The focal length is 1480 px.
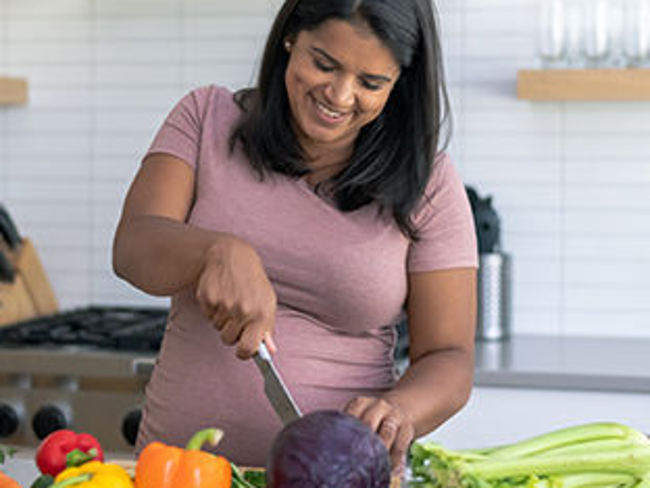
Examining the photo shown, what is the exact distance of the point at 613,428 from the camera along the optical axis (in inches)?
62.0

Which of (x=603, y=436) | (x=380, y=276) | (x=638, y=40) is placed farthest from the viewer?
(x=638, y=40)

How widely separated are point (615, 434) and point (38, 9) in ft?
7.89

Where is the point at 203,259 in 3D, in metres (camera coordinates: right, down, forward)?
(-0.14, 0.02, 1.65)

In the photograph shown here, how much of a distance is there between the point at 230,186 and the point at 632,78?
1.40m

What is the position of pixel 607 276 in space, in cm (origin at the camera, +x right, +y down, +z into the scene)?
(64, 7, 337)

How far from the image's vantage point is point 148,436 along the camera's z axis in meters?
2.01

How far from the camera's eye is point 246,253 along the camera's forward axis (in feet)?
5.25

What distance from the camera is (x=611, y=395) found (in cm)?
278

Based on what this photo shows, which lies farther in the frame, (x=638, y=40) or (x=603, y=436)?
(x=638, y=40)

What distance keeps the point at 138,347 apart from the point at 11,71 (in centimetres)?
99

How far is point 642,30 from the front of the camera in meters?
3.17

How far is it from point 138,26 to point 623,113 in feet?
3.84

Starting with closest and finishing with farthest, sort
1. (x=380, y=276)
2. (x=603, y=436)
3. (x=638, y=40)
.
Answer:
1. (x=603, y=436)
2. (x=380, y=276)
3. (x=638, y=40)

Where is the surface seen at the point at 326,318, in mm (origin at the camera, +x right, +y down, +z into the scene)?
(1, 98, 1961)

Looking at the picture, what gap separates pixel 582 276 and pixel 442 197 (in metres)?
1.48

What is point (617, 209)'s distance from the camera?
132 inches

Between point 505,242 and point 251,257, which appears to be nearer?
point 251,257

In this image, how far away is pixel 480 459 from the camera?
148 centimetres

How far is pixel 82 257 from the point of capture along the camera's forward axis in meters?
3.61

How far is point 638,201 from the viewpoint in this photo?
3349mm

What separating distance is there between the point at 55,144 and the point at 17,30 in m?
0.30

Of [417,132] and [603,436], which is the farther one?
[417,132]
